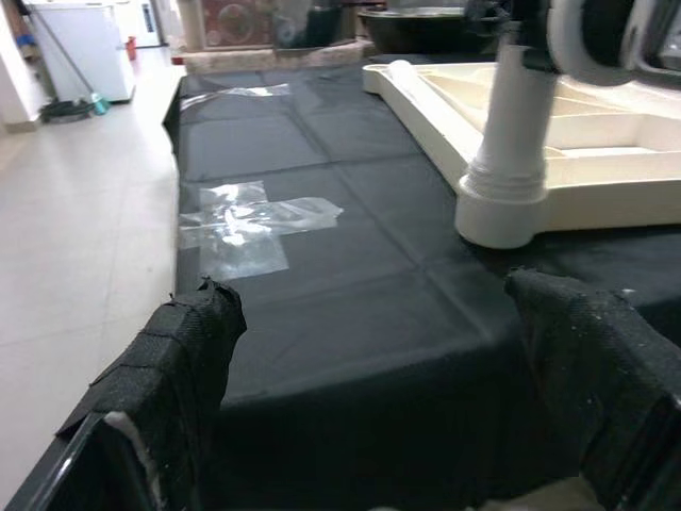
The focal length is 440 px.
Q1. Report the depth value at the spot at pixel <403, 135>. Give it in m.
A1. approximately 0.50 meters

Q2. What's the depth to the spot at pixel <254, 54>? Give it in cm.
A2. approximately 114 centimeters

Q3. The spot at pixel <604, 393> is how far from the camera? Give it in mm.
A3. approximately 70 millimeters

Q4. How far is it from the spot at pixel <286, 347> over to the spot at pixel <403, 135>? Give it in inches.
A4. approximately 14 inches

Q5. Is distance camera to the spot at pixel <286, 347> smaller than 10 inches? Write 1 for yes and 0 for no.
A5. 1

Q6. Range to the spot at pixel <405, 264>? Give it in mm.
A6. approximately 283 millimeters

